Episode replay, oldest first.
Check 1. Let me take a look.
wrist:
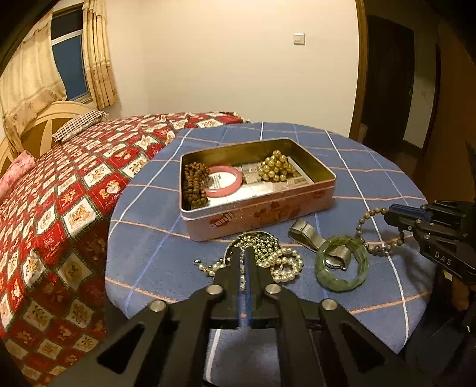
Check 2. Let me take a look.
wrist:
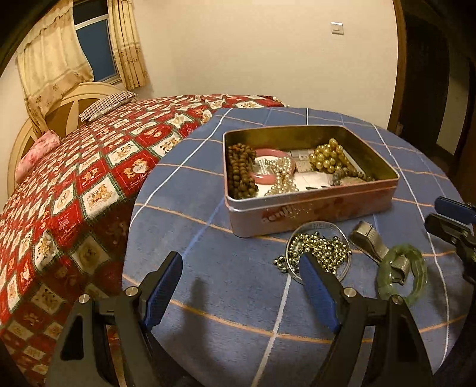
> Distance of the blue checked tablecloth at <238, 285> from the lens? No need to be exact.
136 mm or so.
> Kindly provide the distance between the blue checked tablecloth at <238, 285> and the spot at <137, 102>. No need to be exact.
About 1598 mm.
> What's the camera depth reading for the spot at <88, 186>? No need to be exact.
289 mm or so.
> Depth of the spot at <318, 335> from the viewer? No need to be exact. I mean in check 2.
Around 97 mm.
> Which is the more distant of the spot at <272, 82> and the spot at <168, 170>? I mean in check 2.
That would be the spot at <272, 82>.
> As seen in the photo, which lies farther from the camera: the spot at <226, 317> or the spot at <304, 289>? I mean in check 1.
The spot at <304, 289> is more distant.
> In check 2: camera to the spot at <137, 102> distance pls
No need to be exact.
I'd say 1153 mm.
